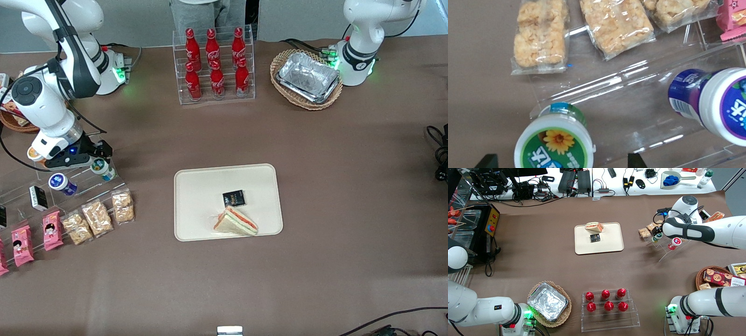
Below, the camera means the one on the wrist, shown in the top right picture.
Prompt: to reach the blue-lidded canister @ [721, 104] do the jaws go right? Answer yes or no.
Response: Yes.

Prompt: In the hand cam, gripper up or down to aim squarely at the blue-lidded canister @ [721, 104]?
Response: Up, in its own frame.

